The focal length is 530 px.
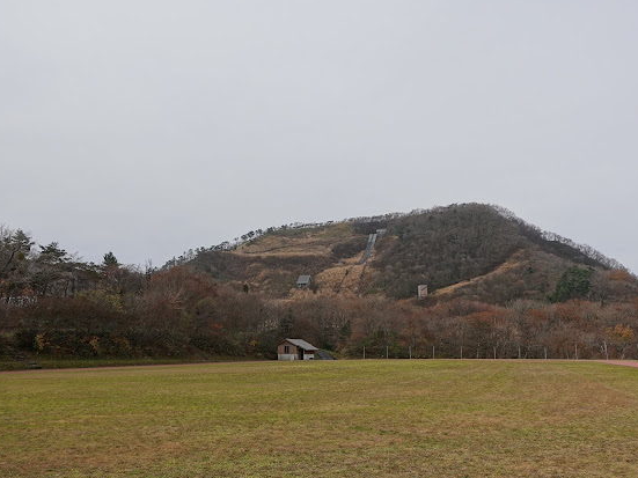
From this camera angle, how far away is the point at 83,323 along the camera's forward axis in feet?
161

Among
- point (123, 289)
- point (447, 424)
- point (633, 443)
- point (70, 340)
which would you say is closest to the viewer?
point (633, 443)

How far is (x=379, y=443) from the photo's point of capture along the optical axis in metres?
10.7

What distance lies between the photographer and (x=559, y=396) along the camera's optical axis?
1959cm

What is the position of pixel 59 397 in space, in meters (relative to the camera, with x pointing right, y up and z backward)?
(-9.71, -5.95, -19.64)

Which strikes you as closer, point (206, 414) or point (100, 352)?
point (206, 414)

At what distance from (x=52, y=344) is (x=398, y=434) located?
42.2 m

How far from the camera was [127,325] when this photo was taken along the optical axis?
173 ft

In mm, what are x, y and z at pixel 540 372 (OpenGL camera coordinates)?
(15004, -9053, -35547)

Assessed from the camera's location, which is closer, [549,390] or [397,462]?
[397,462]

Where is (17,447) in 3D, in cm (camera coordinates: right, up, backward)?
(-603, -418, -1049)

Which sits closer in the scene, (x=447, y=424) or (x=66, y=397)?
(x=447, y=424)

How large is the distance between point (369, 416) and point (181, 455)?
6.49 m

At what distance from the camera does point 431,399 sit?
61.2 feet

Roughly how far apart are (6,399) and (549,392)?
20.6 m

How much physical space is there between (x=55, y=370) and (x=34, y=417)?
1117 inches

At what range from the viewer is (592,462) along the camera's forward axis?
8908 mm

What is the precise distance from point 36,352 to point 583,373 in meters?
42.2

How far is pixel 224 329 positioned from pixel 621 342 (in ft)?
177

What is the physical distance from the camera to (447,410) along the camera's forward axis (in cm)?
1577

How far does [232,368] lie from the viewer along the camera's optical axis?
43554 mm

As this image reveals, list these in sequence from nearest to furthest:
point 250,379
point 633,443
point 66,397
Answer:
point 633,443, point 66,397, point 250,379

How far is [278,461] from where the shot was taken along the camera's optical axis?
9.18 meters
